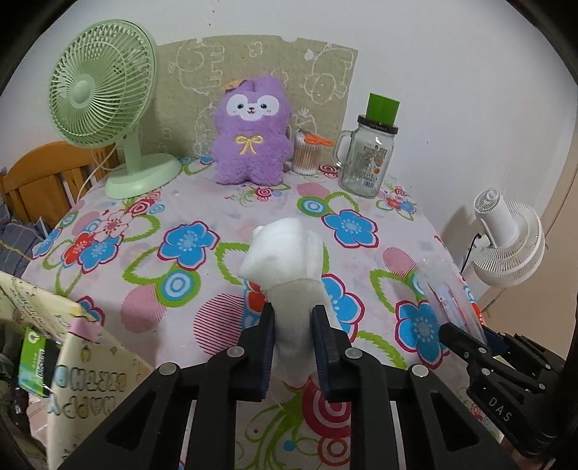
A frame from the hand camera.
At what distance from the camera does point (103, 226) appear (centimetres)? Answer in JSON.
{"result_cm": 24.8}
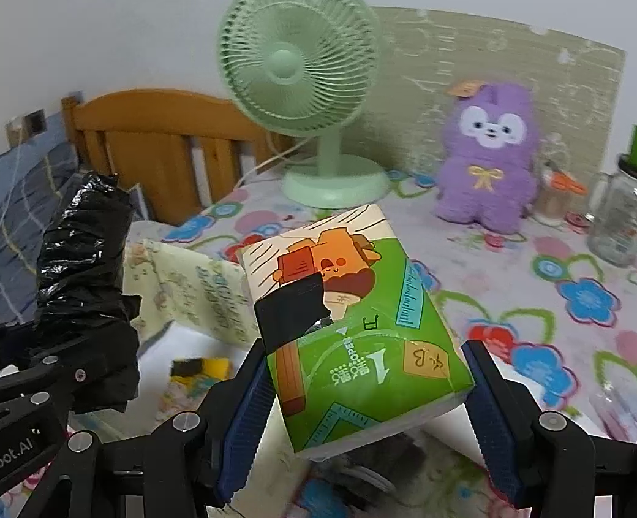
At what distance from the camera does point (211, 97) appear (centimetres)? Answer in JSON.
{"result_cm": 73.7}
